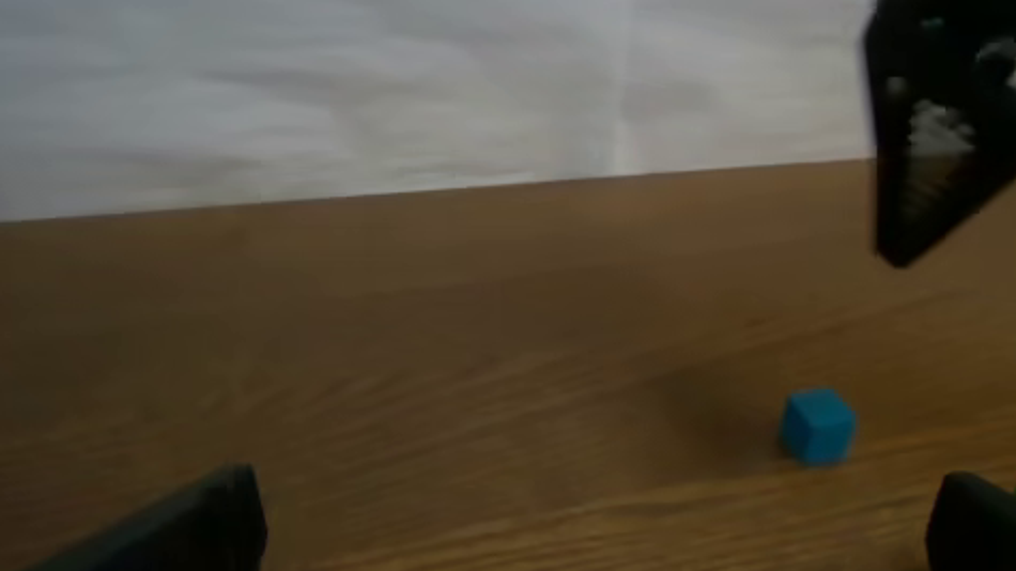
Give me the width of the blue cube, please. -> 3.7 centimetres
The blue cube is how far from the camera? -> 35.6 centimetres
